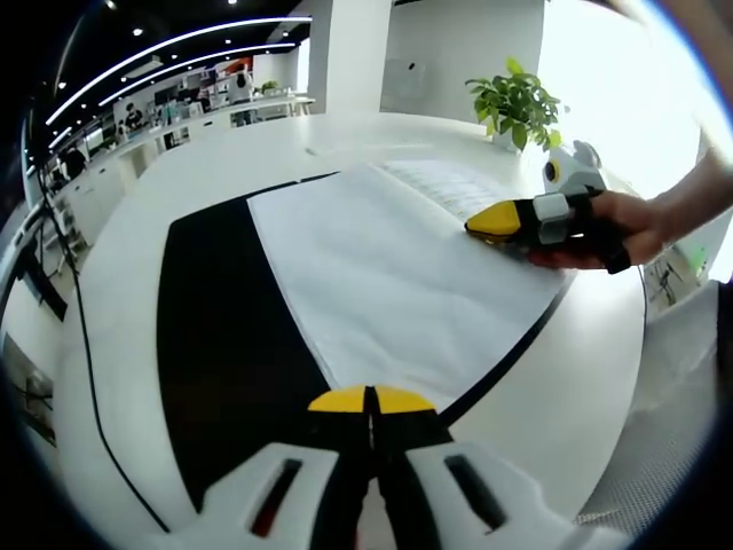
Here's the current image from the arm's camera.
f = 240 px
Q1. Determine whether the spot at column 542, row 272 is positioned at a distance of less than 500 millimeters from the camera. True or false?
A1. True.

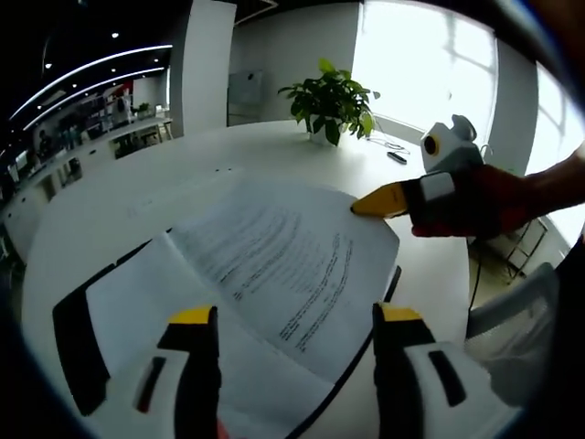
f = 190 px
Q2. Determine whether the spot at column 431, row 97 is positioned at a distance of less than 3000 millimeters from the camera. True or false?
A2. True.

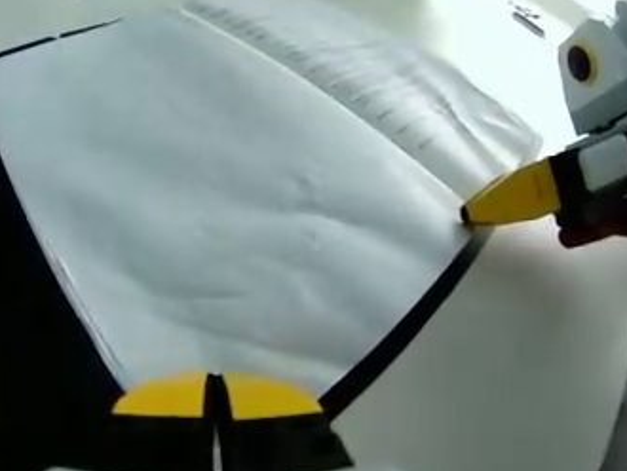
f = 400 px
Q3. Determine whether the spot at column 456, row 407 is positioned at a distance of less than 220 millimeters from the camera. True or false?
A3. True.

